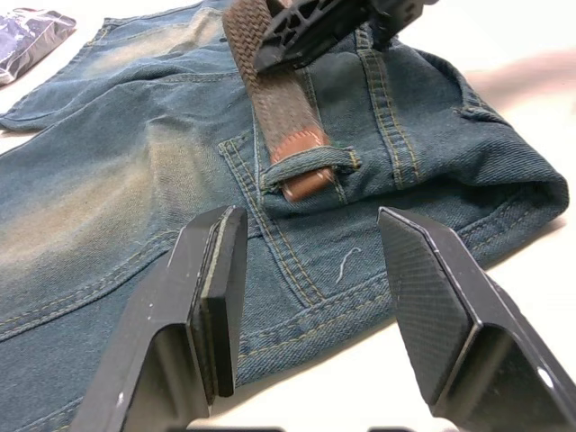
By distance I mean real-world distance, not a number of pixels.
**Question:** How much distance lies between the spot at (488,256) and the spot at (357,218), point to point?
**Answer:** Roughly 0.056 m

**Question:** How much distance lies between the spot at (561,301) and the spot at (168,273), point to point?
**Answer:** Roughly 0.137 m

**Question:** How much distance lies between the spot at (182,157) and the spot at (465,109), point to point?
**Answer:** Roughly 0.169 m

**Question:** What's the depth to the spot at (182,157)?
**Answer:** Roughly 0.234 m

**Question:** Estimate depth: the spot at (488,256).
**Answer:** Roughly 0.142 m

